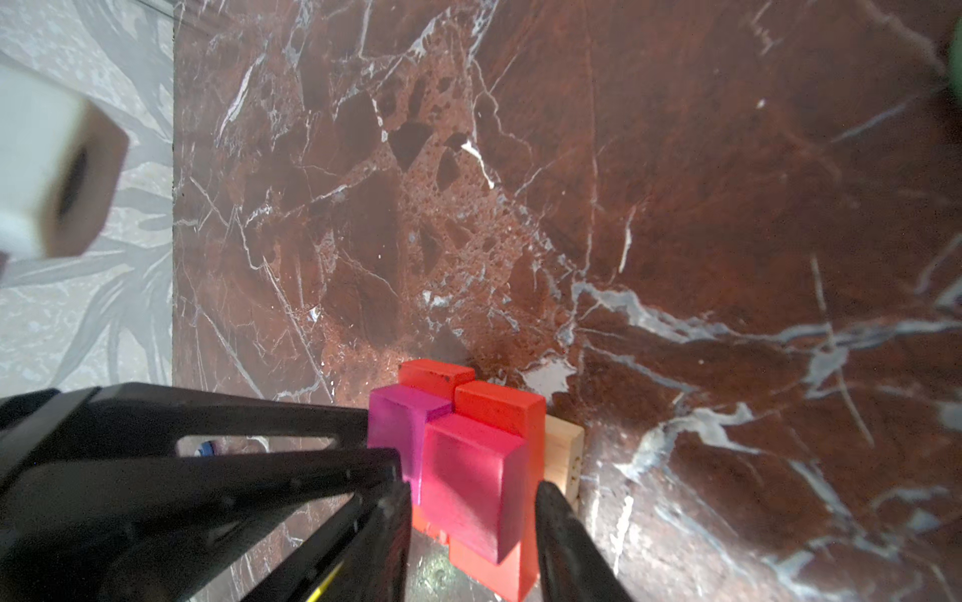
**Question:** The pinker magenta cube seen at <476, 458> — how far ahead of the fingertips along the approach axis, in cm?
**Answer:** About 0.6 cm.

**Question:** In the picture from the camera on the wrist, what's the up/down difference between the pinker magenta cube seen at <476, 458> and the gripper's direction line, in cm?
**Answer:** 0.7 cm up.

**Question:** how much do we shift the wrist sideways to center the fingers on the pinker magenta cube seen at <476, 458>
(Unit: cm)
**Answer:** 0.3 cm to the right.

